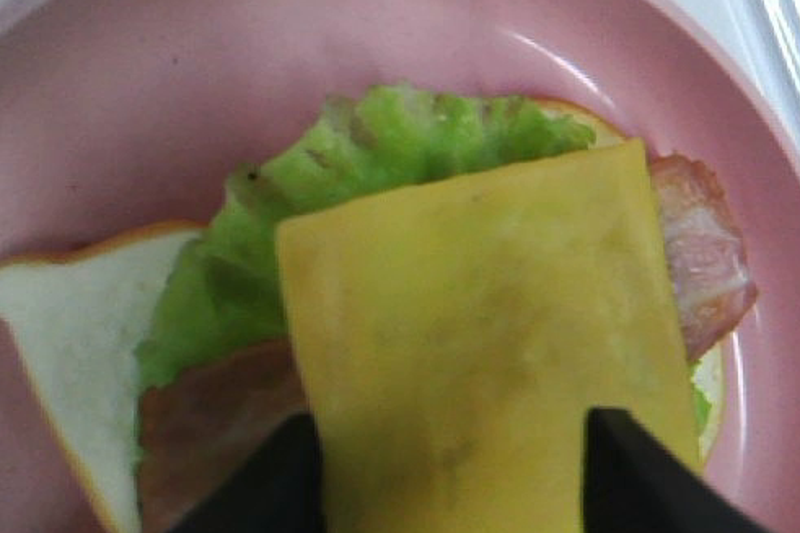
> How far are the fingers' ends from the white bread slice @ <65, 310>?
about 0.07 m
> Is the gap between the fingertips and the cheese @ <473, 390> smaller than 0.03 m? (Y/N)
Y
